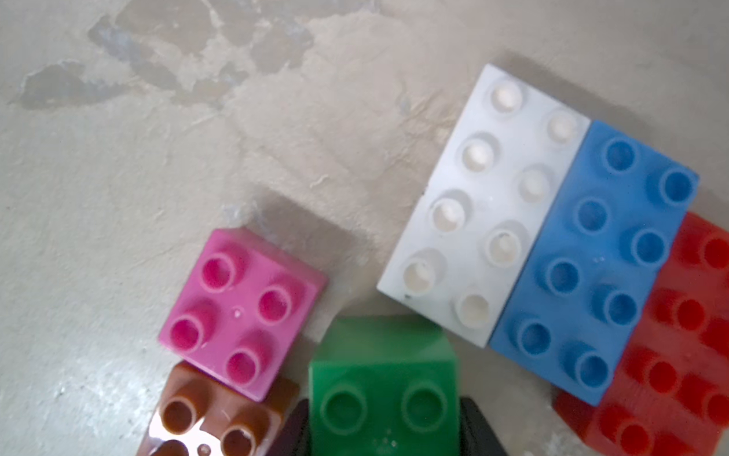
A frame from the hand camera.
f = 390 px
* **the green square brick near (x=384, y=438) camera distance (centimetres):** 8.6
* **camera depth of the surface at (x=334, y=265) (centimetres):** 12.4
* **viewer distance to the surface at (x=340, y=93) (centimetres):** 12.3
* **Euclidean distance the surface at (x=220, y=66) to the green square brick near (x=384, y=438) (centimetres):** 11.0
